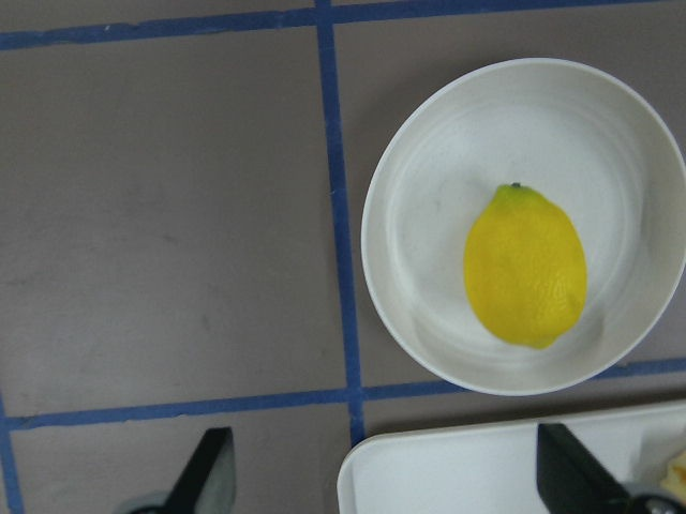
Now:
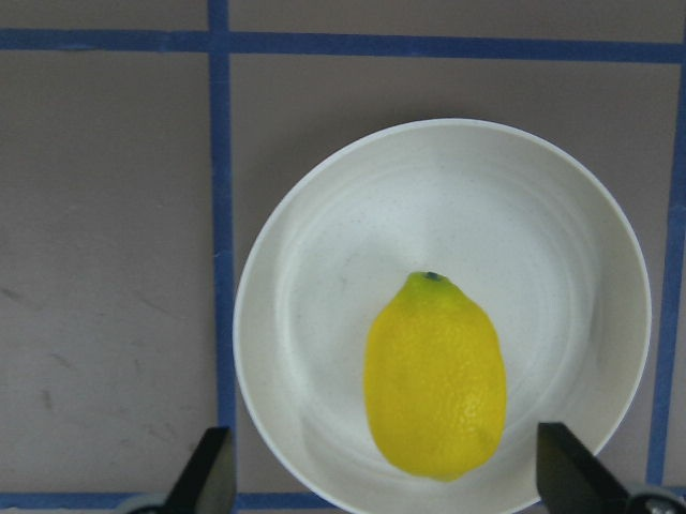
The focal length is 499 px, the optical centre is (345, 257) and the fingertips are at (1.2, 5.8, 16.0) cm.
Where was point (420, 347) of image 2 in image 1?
[518, 235]
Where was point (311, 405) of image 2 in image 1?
[418, 308]
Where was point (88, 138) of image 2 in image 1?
[224, 104]
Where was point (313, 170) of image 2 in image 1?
[416, 112]
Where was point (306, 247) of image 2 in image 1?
[406, 179]
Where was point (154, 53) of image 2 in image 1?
[273, 29]
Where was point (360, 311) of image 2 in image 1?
[452, 227]
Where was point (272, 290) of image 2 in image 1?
[383, 216]
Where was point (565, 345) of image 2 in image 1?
[621, 241]
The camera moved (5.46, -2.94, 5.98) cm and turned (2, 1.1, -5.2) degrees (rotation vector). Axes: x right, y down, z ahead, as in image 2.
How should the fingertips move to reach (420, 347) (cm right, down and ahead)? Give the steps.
Match in image 1: (518, 235)
Lens distortion: small
Corrected for the turn = (518, 235) rotated by (-2, -1.1, 5.2) degrees = (508, 268)
Disparity in x = 508 - 420 = 88 px
Pixels from centre = 508 - 345 = 163 px
Depth = (focal length * move right - pixels from centre * move ahead) / disparity = (499 * 5.46 - 163 * 5.98) / 88 = (2724.54 - 974.74) / 88 = 1749.8 / 88 = 19.9 cm
Right of the camera = (x - centre x) * depth / focal length = (420 - 345) * 19.9 / 499 = 3.0 cm
Down from the camera = (y - centre y) * depth / focal length = (347 - 257) * 19.9 / 499 = 3.6 cm
From the fingertips = (right, down, depth) - fingertips = (3.0, 3.6, 19.9) - (1.2, 5.8, 16.0) = (1.8, -2.2, 3.9) cm
Would closing now pinch that exact spot? no
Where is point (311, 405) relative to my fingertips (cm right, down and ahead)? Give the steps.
Match in image 1: (418, 308)
Lens distortion: small
Corrected for the turn = (418, 308) rotated by (-2, -1.1, 5.2) degrees = (403, 331)
Disparity in x = 403 - 311 = 92 px
Pixels from centre = 403 - 345 = 58 px
Depth = (focal length * move right - pixels from centre * move ahead) / disparity = (499 * 5.46 - 58 * 5.98) / 92 = (2724.54 - 346.84) / 92 = 2377.7 / 92 = 25.8 cm
Right of the camera = (x - centre x) * depth / focal length = (311 - 345) * 25.8 / 499 = -1.8 cm
Down from the camera = (y - centre y) * depth / focal length = (405 - 257) * 25.8 / 499 = 7.7 cm
From the fingertips = (right, down, depth) - fingertips = (-1.8, 7.7, 25.8) - (1.2, 5.8, 16.0) = (-3.0, 1.9, 9.8) cm
Would closing now pinch that exact spot? no
